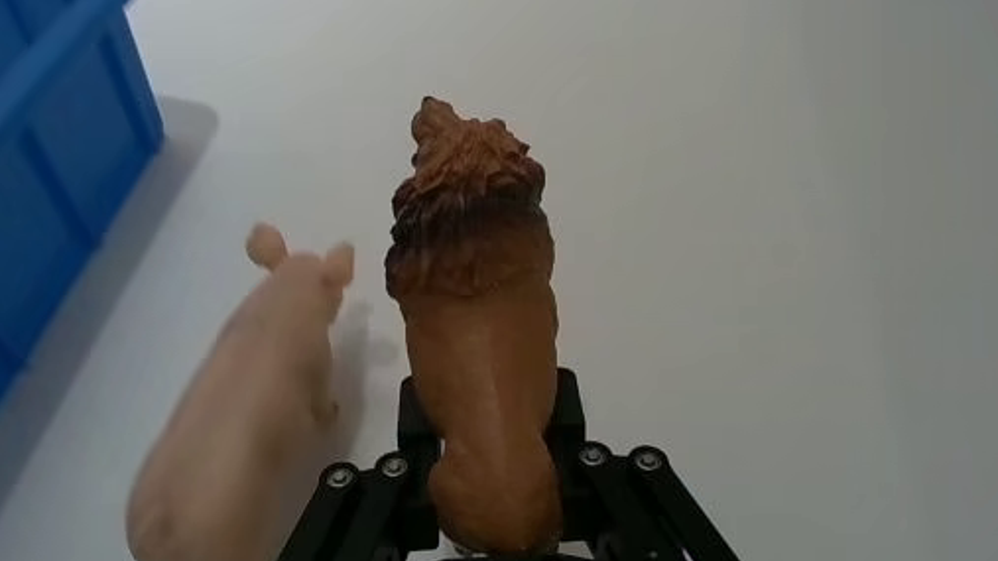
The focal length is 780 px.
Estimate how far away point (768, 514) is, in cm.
20.8
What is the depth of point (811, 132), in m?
0.31
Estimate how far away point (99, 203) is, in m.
0.26
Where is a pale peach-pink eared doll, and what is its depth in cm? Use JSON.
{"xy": [243, 447], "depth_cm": 16.4}
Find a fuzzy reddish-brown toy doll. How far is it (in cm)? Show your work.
Pixel: (473, 300)
Opposite edges: (406, 328), (556, 321)
Span in the image = √((556 - 406)² + (328 - 321)²) = 150 px
Physical span ≈ 2.9 cm
Distance = focal length · physical span / span in the image = 780 · 2.9 / 150 = 15.1 cm
